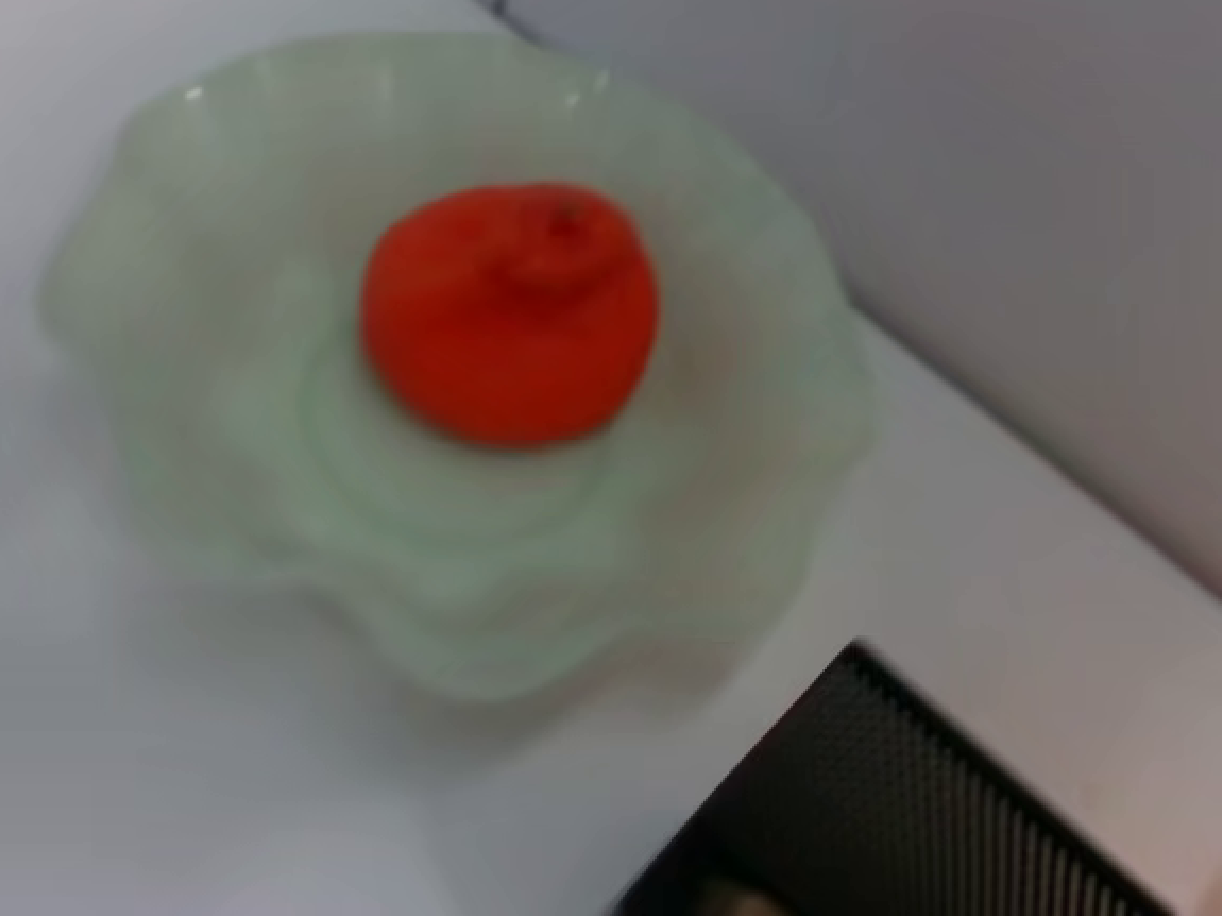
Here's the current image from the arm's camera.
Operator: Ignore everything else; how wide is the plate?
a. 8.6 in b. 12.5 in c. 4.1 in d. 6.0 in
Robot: a. 8.6 in
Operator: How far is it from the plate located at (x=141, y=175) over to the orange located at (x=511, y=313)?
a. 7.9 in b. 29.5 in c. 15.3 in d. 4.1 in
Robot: d. 4.1 in
